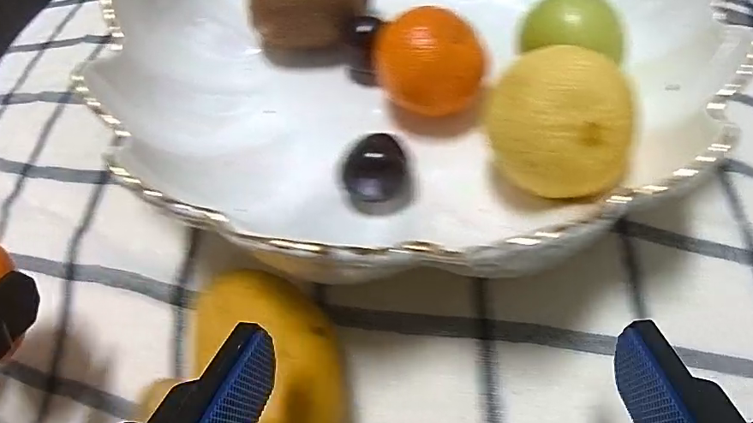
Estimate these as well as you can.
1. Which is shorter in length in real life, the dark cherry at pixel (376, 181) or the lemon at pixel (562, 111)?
dark cherry
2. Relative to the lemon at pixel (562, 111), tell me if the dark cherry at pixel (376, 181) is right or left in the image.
left
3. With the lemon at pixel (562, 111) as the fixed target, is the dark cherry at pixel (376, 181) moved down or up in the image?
up
